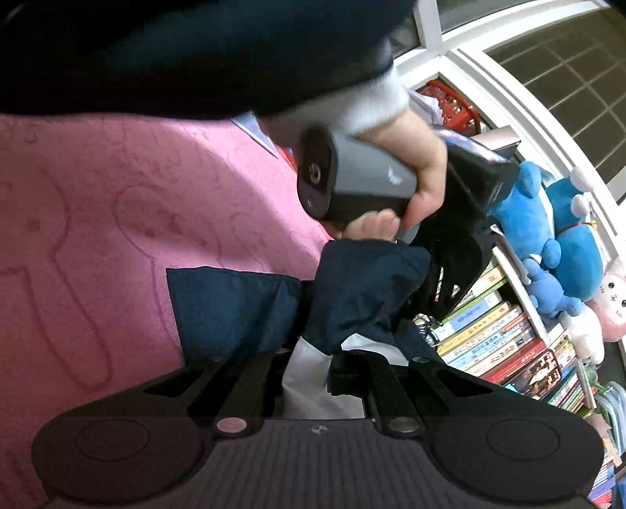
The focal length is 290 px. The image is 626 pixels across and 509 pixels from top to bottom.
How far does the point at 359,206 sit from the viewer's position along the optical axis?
0.152 meters

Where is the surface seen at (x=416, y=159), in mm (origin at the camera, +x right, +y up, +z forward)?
(56, 64, 154)

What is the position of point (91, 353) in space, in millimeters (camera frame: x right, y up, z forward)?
(-73, -26, 71)

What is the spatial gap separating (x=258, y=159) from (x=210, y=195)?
198 mm

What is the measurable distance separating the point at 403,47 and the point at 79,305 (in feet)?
2.952

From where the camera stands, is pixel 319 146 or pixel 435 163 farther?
pixel 435 163

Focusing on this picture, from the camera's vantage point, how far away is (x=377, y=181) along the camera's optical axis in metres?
0.148

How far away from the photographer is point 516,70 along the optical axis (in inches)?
25.20

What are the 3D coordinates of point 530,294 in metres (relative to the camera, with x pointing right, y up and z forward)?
(0.367, -0.040, 0.414)

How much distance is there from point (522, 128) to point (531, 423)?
2.624ft

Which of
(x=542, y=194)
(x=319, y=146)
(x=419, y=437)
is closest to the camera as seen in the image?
(x=419, y=437)

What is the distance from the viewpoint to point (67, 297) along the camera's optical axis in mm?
72

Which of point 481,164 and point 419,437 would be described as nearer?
point 419,437

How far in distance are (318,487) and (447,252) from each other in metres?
0.208

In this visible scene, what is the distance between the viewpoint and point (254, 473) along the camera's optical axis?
0.040 metres

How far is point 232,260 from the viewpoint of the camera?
18.3 centimetres

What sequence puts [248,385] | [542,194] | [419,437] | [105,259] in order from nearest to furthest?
[419,437] < [248,385] < [105,259] < [542,194]

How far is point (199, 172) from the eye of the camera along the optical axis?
21.0cm

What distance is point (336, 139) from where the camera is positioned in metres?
0.124

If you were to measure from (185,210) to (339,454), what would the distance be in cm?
16.3

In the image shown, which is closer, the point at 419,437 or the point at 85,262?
the point at 419,437

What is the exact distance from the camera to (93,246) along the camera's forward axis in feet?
0.301

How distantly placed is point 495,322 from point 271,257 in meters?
0.399
